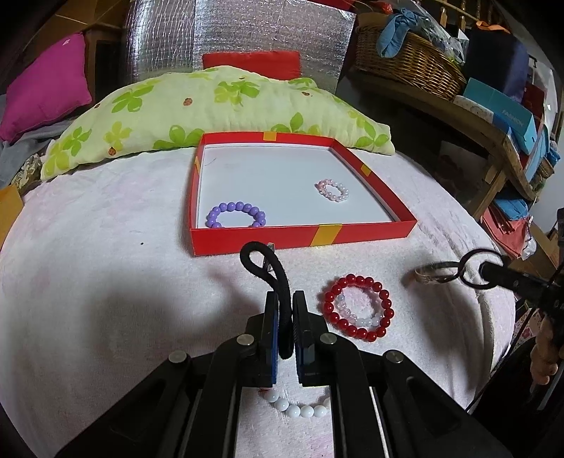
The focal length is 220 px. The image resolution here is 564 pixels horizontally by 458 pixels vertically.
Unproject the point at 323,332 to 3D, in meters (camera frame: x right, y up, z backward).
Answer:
(0.018, -0.039, -0.086)

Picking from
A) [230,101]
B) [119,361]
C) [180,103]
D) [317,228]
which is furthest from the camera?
[230,101]

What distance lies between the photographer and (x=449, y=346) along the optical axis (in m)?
0.154

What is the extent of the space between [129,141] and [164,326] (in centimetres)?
35.5

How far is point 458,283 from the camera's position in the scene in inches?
8.58

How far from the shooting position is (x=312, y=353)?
0.074 meters

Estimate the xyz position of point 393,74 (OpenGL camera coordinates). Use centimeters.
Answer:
(39.2, 58.3, -50.8)

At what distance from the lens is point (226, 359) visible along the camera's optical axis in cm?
6.8

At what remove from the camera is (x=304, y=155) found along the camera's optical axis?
14.66 inches

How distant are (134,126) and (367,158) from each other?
0.513 metres

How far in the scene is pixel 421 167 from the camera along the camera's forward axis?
1.837 feet

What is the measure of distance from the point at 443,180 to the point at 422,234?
69.2 cm

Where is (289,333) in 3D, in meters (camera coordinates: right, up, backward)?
(0.004, -0.047, -0.105)

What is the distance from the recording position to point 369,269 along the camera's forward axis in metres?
0.208

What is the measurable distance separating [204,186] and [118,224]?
120mm

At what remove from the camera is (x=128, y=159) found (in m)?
0.311

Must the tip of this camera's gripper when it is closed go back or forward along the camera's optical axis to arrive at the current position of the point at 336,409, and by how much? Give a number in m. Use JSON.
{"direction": "back", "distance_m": 0.080}

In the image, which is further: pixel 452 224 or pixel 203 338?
pixel 452 224

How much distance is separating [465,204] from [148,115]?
104.8 centimetres

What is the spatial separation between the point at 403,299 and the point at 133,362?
0.246 metres

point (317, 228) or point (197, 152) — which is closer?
point (317, 228)

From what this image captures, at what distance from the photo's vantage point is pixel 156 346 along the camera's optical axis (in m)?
0.126

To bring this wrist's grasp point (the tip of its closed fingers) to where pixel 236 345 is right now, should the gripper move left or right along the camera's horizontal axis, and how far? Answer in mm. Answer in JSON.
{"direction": "left", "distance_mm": 17}

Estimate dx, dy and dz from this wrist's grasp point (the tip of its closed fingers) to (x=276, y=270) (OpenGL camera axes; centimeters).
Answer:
(-0.3, 1.9, 1.2)

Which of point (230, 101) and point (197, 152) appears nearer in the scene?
point (197, 152)

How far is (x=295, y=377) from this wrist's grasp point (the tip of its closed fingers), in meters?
0.061

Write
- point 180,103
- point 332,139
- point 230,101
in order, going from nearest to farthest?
1. point 180,103
2. point 230,101
3. point 332,139
